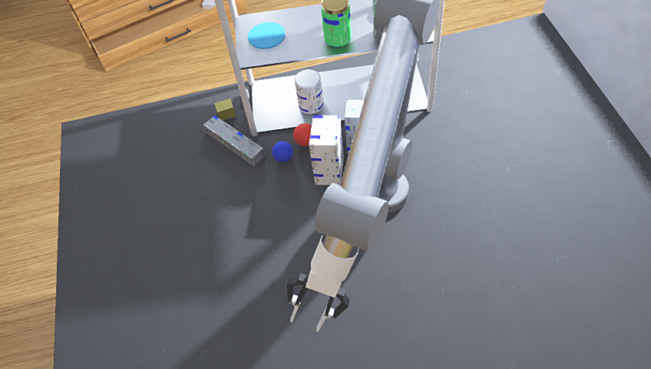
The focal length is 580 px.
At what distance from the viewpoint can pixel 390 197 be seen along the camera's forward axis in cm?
145.3

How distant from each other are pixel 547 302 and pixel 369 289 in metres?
0.397

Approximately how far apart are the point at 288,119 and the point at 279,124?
0.030m

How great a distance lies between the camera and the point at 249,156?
1.565 metres

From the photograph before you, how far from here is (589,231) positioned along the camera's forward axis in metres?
1.395

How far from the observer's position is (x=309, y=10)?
5.114 ft

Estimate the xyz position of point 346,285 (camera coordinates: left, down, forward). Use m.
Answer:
(-0.049, 0.236, 1.363)

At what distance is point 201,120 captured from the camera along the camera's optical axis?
1.701m

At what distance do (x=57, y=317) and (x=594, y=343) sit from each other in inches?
47.67

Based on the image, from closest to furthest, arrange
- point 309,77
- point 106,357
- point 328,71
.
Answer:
point 106,357, point 309,77, point 328,71

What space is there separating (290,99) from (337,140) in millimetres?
364

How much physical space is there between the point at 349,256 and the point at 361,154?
0.185 meters

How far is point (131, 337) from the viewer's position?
1330 mm

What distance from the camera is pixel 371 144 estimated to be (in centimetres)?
104.1

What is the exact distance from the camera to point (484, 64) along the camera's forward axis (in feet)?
5.717

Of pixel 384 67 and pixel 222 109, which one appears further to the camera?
pixel 222 109

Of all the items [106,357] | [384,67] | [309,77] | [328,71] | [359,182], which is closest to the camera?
[359,182]

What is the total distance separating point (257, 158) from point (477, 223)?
601mm

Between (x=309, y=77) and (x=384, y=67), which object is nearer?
(x=384, y=67)

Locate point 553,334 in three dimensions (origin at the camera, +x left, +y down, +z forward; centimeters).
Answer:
(-49.1, 32.2, 126.0)

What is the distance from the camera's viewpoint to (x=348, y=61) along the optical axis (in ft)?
5.896

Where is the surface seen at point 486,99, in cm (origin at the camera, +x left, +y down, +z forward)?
(-45.8, -24.2, 166.3)
